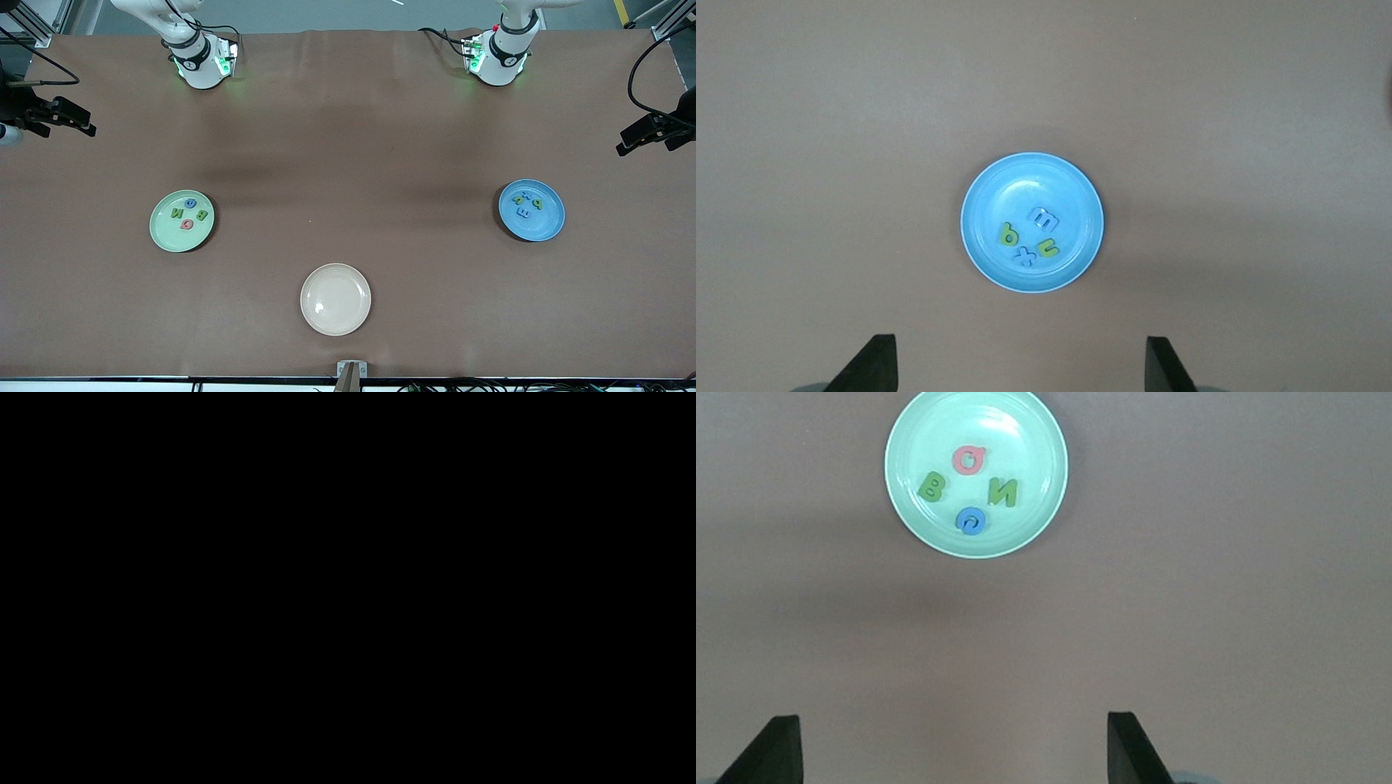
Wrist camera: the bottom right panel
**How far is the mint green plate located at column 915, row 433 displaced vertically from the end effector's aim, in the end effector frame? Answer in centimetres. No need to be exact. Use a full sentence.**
The end-effector-frame vertical offset from the gripper line to the mint green plate located at column 915, row 433 comes out to 12 cm up.

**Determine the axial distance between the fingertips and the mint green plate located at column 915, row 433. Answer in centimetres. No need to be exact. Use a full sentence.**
The forward distance from the fingertips along the gripper's pointing direction to the mint green plate located at column 915, row 433 is 42 cm.

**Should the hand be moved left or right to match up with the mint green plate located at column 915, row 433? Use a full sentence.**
With the gripper as reference, the mint green plate located at column 915, row 433 sits to the left.

